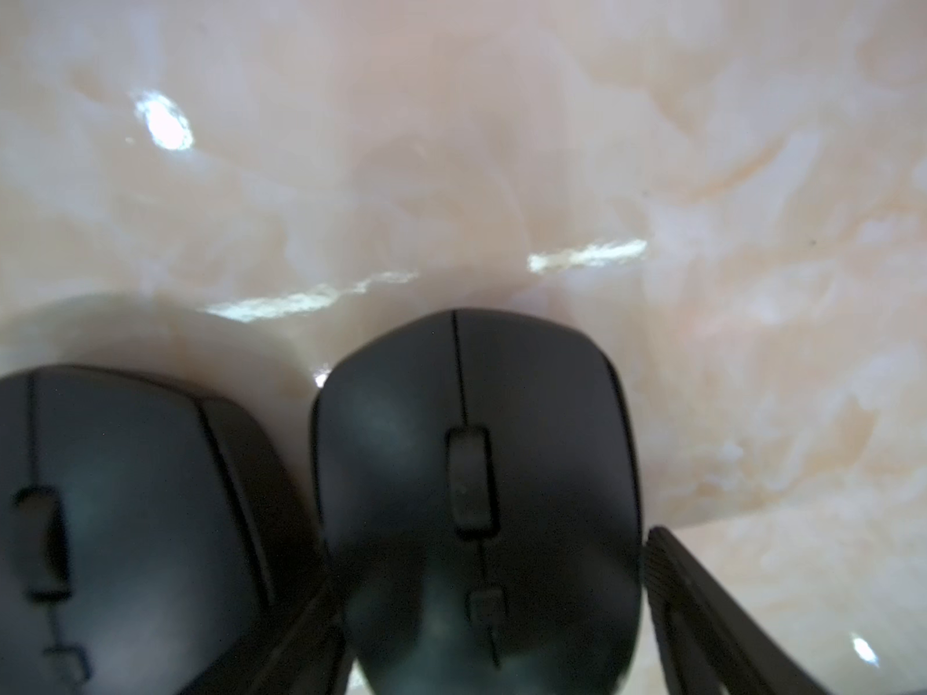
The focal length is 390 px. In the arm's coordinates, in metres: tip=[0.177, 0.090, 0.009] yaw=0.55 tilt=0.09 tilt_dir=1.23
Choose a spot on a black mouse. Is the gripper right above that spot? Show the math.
Black mouse: pixel (479, 616)
Where the gripper would land: (508, 541)
Offset right in the image ≈ -0.007 m
Offset up in the image ≈ 0.018 m (as if seen from straight overhead; perspective puts the point's pixel below the landing spot)
Image right, in the arm's axes = (cos(yaw), sin(yaw)) = (cos(0.55), sin(0.55)) = (0.853, 0.523)
Image up, in the arm's axes = (-sin(yaw), cos(yaw)) = (-0.523, 0.853)
Move = offset right × image right + offset up × image up = -0.007 × (0.853, 0.523) + 0.018 × (-0.523, 0.853) = (-0.015, 0.012) m
New position = tip + move = (0.177, 0.090) + (-0.015, 0.012) = (0.162, 0.102) m
Length of the move = √((-0.015)² + 0.012²) = 0.019 m
Lined up (within 0.02 m)? 0.019 < 0.02, so yes
